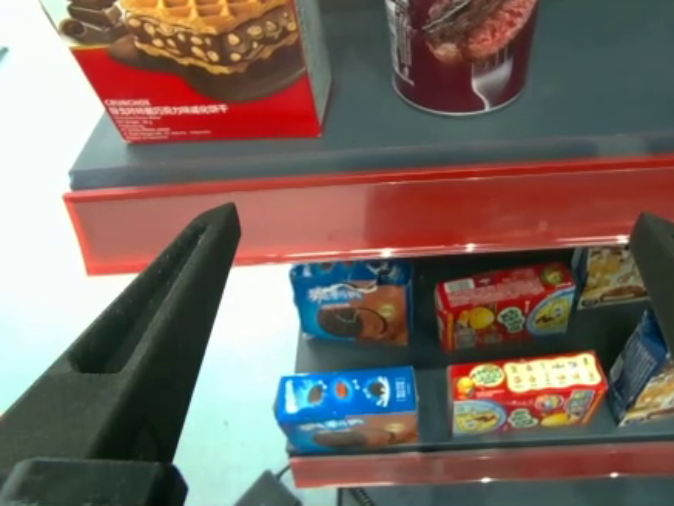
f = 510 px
(1) Quick one: depth of the surface at x=554, y=292? Measure in millimeters. Digits only.
Solution: 500
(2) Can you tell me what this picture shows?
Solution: It shows dark shelves with red edges holding red and blue snack boxes and a dark red can, with black gripper fingers at the sides of the view.
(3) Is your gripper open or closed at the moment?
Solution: My gripper is open.
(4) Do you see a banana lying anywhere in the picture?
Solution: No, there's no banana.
(5) Assess if the surface at x=367, y=392 is at a larger distance from the camera than the surface at x=238, y=17. Return a boolean.
Solution: True
(6) Check whether the surface at x=384, y=341 lies at a greater depth than the surface at x=121, y=185. Return a boolean.
Solution: True
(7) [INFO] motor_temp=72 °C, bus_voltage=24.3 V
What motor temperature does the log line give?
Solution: The log line gives a motor temperature of 72 °C.
(8) checking depth order, the surface at x=631, y=349 or the wafer box near x=195, y=48 nearer the camera?
Solution: wafer box near x=195, y=48
